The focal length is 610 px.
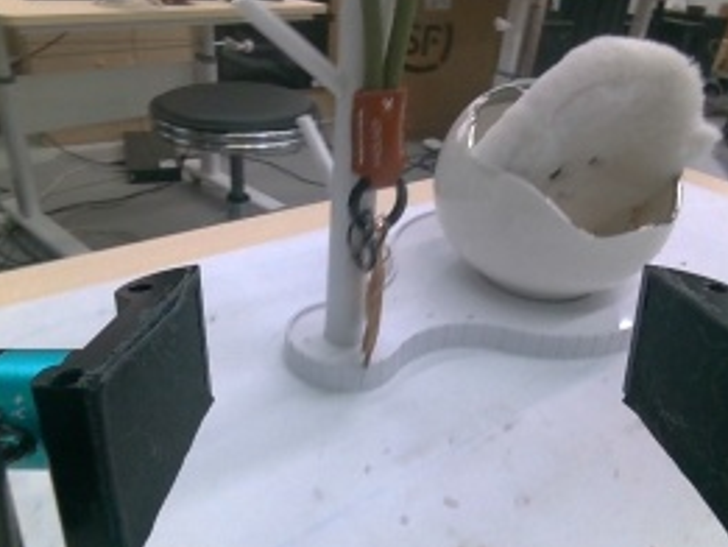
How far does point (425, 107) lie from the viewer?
2733 mm

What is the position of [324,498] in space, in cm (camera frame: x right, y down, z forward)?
(-1.5, 8.7, 23.0)

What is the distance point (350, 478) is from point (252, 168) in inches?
83.24

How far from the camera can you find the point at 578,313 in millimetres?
340

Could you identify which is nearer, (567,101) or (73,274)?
(567,101)

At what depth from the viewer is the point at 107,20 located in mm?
1190

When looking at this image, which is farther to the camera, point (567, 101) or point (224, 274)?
point (224, 274)

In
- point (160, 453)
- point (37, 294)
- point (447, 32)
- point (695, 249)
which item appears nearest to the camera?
point (160, 453)

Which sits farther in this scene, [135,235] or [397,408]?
[135,235]

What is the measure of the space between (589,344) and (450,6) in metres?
2.479

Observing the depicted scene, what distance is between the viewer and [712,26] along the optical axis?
3.523 metres

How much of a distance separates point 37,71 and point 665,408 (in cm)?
184.3

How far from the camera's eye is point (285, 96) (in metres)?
1.205

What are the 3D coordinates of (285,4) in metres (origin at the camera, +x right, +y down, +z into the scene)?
(-0.206, -0.711, 1.628)

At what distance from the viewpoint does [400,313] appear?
325 mm

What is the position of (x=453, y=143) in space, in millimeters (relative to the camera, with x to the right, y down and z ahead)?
(49, -70, 332)

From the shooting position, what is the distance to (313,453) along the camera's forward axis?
0.249m

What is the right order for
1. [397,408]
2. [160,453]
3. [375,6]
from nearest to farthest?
[160,453] < [375,6] < [397,408]

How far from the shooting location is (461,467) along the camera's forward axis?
0.817 ft

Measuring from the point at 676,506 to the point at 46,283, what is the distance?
0.339 metres

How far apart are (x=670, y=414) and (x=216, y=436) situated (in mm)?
199

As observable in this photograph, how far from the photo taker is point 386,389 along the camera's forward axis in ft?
0.947

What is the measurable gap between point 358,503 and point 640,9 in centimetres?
312.9
